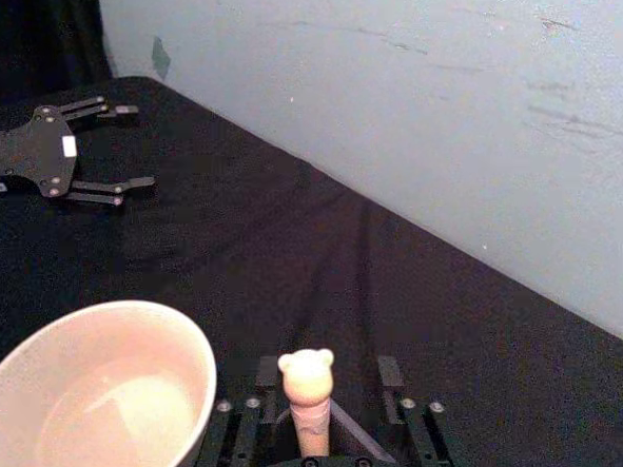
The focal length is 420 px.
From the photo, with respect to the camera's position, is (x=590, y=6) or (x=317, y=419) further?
(x=590, y=6)

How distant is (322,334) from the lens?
35.0 centimetres

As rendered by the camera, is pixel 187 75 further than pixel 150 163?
Yes

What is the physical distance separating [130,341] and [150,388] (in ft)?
0.130

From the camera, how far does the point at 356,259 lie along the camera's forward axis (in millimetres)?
420

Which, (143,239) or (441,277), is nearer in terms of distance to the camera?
(441,277)

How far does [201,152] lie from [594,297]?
0.484 m

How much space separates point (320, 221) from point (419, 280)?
5.01 inches

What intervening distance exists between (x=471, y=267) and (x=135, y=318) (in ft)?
1.024

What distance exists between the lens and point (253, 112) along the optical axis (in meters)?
0.603

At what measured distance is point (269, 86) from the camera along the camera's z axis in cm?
55.3

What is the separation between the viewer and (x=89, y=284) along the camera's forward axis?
1.264ft

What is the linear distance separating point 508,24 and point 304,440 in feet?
1.068

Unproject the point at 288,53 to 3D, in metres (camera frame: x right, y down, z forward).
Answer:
(-0.028, -0.216, 0.500)

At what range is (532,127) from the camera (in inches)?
13.37

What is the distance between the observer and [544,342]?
351 mm

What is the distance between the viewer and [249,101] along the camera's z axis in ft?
1.966

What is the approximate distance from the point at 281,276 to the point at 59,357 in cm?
19.5

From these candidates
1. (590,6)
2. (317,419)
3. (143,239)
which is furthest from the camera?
(143,239)

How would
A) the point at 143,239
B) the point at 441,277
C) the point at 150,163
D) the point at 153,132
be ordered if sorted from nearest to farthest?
the point at 441,277, the point at 143,239, the point at 150,163, the point at 153,132

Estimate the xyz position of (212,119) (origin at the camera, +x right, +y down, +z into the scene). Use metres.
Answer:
(-0.154, -0.177, 0.646)

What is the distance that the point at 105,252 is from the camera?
41.9cm

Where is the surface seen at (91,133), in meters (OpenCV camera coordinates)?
(-0.324, -0.147, 0.607)
